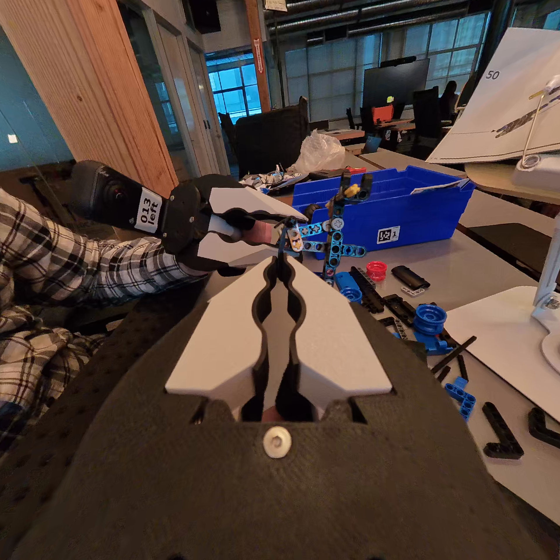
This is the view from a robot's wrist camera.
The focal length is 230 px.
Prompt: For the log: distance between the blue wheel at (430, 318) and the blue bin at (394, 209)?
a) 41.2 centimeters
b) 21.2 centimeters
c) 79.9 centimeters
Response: b

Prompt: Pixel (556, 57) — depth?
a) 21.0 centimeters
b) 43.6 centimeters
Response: a

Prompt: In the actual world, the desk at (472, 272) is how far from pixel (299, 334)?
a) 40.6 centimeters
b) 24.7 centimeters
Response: a

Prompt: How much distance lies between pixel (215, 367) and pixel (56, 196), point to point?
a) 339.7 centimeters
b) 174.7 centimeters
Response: a

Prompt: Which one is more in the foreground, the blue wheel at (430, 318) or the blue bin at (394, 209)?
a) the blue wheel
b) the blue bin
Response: a

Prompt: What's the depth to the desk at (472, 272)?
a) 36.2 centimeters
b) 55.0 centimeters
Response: a

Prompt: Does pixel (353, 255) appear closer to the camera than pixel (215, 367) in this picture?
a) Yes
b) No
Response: b

